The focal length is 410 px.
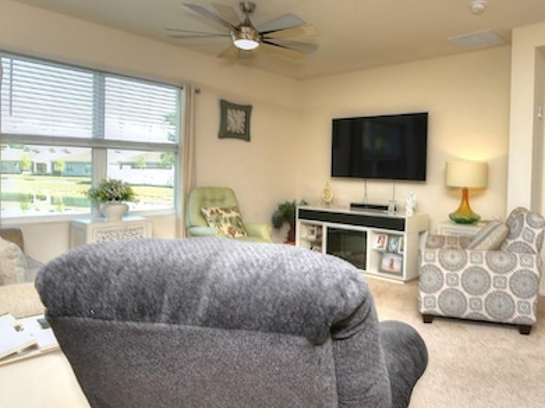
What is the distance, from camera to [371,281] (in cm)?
441

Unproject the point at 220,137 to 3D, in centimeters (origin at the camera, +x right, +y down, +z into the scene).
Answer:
(-58, -81, 504)

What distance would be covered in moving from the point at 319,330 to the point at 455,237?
3.32 meters

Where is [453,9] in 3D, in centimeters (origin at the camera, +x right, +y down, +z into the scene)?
(148, -159, 309)

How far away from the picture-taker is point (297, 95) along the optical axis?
5.86 meters

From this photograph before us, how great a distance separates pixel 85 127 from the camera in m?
4.20

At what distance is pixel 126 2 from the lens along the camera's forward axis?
3517 mm

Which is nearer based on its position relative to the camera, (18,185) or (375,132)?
(18,185)

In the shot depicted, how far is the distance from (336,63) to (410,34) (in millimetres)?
1298

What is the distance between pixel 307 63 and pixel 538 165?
9.49 ft

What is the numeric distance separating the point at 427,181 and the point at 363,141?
0.97 metres

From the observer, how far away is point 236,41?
3.04 m

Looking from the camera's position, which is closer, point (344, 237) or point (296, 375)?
point (296, 375)

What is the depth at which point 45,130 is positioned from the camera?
3.97 m

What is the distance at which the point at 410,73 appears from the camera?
4.70 metres

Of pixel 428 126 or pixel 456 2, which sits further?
pixel 428 126

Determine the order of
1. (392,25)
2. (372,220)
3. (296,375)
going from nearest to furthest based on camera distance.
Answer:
(296,375)
(392,25)
(372,220)

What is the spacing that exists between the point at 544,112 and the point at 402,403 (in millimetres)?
3728

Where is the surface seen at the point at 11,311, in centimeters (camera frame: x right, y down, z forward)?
(-99, 41, 182)

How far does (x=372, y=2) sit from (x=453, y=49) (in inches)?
60.8

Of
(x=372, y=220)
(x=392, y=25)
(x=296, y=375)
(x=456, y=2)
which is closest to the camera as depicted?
(x=296, y=375)

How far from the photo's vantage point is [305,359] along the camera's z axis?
0.73 meters

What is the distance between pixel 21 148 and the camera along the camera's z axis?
390cm
